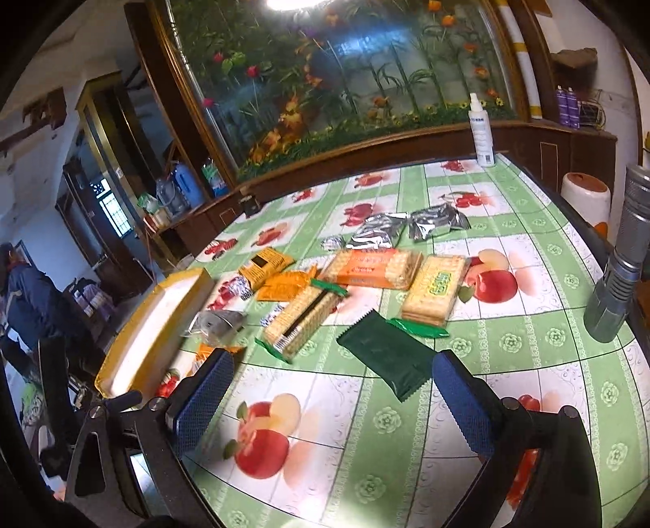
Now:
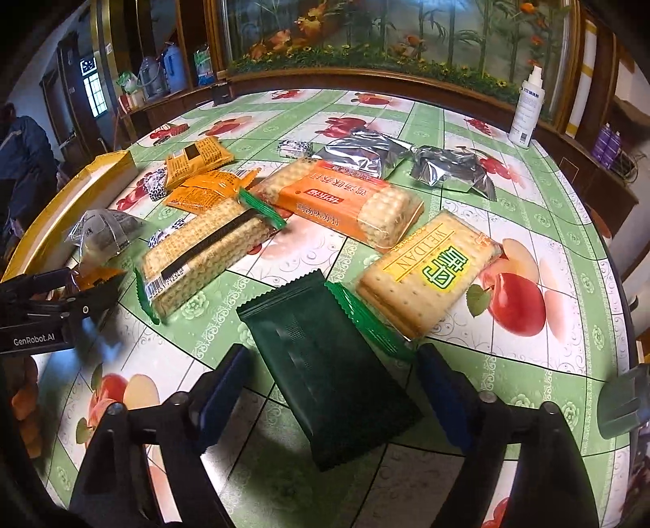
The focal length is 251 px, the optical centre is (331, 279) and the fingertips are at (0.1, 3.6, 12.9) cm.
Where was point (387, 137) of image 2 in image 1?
[388, 214]
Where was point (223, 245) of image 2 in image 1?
[317, 311]
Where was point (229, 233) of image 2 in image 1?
[318, 304]
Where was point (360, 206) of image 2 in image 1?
[385, 268]
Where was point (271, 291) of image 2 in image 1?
[351, 326]
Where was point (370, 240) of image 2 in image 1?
[396, 285]
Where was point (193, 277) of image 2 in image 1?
[304, 332]
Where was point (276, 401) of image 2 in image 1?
[369, 377]
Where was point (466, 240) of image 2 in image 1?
[447, 264]
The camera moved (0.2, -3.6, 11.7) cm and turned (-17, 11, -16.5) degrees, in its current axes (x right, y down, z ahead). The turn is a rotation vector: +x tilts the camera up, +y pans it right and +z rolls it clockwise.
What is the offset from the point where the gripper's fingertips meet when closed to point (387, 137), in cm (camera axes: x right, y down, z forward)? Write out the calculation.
Match in image 1: (388, 214)
Lens distortion: too large to triangulate
Depth by eye: about 23.4 cm
Right of the camera: about 6.0 cm
Down from the camera: about -15.4 cm
Offset = (right, down, depth) - fingertips = (6.0, -15.4, 23.4) - (0.1, 3.6, 12.9) = (5.9, -19.0, 10.5) cm
If I closed now, would that point be between the fingertips? no
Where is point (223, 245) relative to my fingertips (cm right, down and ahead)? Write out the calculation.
Match in image 1: (317, 311)
Lens distortion: too large to triangulate
Depth by eye: about 14.2 cm
Right of the camera: about -6.6 cm
Down from the camera: about -2.1 cm
Offset = (right, down, depth) - fingertips = (-6.6, -2.1, 14.2) - (0.1, 3.6, 12.9) = (-6.7, -5.7, 1.3) cm
If I closed now, would that point be between the fingertips? no
